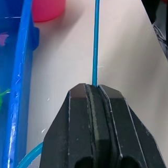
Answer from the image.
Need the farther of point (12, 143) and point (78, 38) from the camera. point (78, 38)
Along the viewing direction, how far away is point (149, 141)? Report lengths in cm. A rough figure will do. 6 cm
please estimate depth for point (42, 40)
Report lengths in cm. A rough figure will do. 32 cm
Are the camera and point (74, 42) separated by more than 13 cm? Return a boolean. true
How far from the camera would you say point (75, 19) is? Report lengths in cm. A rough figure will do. 35 cm
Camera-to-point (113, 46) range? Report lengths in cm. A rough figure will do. 33 cm
